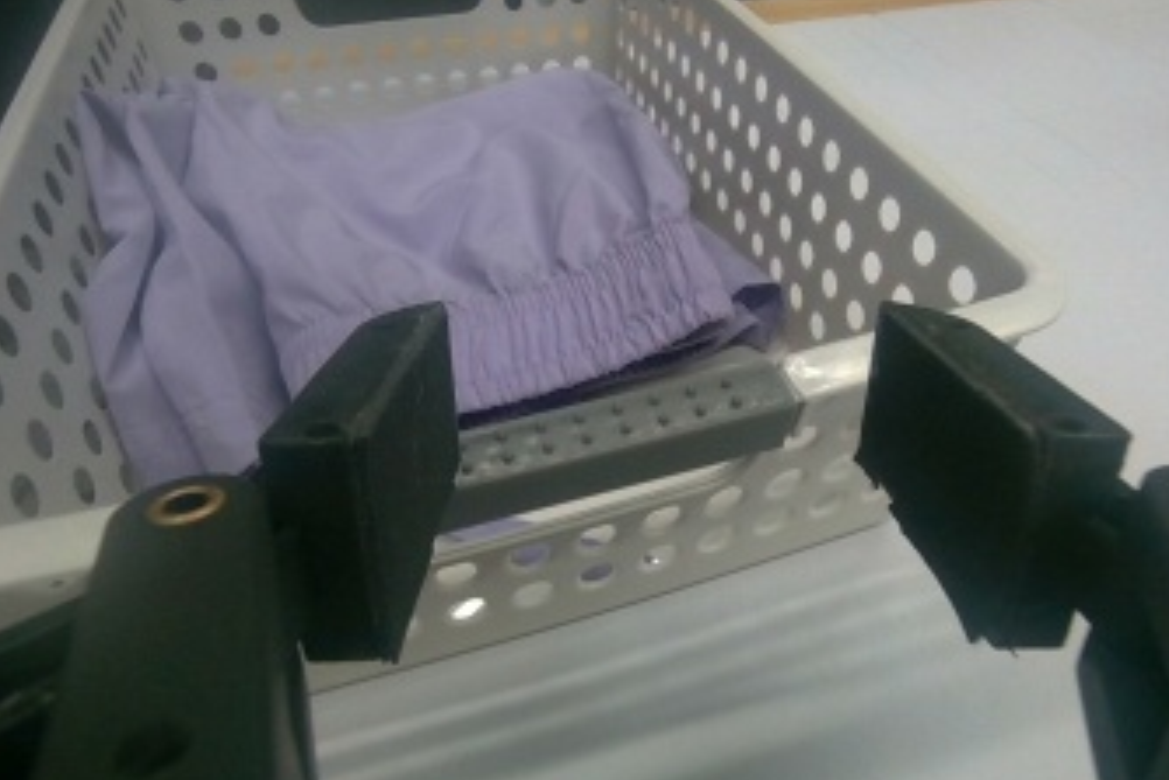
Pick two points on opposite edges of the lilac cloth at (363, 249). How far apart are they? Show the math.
True size: about 16.7 cm
Edge pixels: (85, 296), (689, 195)
Apparent size = sqrt((689 - 85)^2 + (296 - 195)^2) = 612 px
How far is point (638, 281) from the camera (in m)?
0.226
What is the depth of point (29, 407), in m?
0.153
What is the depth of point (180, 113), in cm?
23.3
